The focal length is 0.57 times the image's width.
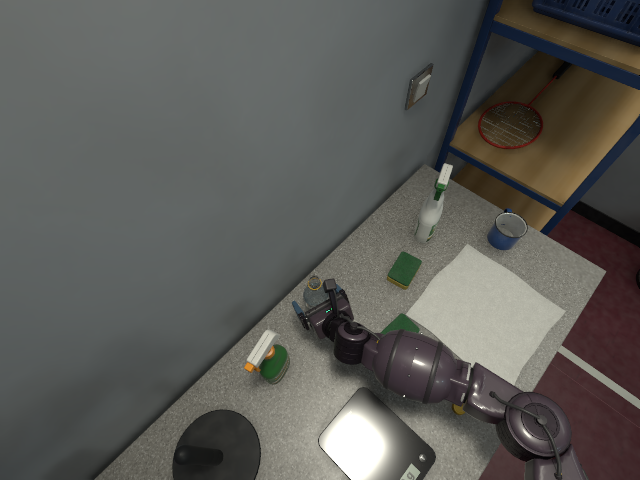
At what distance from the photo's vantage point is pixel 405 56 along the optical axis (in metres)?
0.782

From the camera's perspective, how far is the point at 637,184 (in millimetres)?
1898

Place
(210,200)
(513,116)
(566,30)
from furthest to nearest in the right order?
1. (513,116)
2. (566,30)
3. (210,200)

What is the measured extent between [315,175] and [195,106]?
359 millimetres

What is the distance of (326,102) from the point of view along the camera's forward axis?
0.669 m

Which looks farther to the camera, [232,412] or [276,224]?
[232,412]

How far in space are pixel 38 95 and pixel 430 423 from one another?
925 millimetres

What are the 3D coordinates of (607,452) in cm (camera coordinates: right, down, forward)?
(123.6, 91.4, 159.1)

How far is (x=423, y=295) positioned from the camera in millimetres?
1025

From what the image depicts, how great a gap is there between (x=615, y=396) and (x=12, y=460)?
2.193 meters

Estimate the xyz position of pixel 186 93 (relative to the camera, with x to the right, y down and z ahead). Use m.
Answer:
(-0.161, -0.177, 0.447)

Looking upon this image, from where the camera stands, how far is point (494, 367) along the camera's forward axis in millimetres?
920

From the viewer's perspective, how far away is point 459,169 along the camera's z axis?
179.3cm

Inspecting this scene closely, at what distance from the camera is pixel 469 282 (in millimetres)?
1041

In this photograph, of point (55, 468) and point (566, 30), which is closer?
point (55, 468)

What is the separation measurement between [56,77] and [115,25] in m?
0.073

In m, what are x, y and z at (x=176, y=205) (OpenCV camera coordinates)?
(-0.210, -0.051, 0.543)

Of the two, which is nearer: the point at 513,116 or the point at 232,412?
the point at 232,412

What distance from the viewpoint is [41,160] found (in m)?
0.370

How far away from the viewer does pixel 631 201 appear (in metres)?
1.974

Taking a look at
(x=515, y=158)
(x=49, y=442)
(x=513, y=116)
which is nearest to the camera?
(x=49, y=442)

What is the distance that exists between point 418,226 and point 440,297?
208mm

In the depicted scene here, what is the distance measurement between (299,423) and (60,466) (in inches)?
18.94
